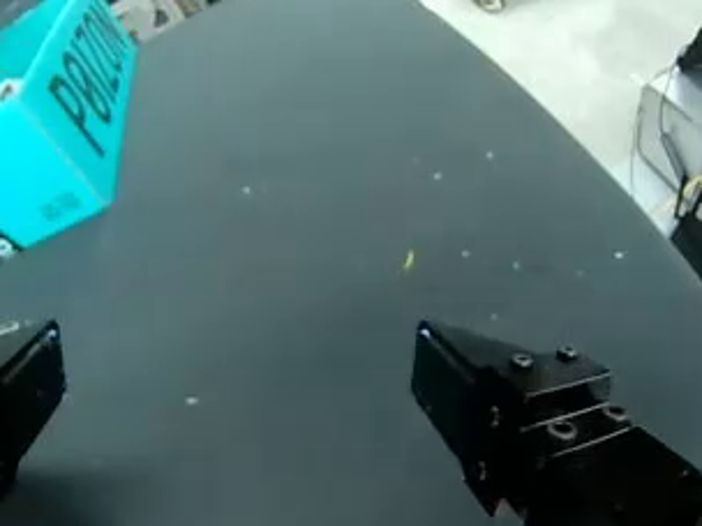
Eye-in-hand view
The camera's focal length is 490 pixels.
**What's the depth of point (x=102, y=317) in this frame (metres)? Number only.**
0.366

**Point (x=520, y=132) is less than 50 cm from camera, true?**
Yes

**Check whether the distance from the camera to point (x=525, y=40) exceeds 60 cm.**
Yes

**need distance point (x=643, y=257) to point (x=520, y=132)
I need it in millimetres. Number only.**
140

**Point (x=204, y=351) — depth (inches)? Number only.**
12.7

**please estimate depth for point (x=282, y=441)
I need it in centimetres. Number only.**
27.2

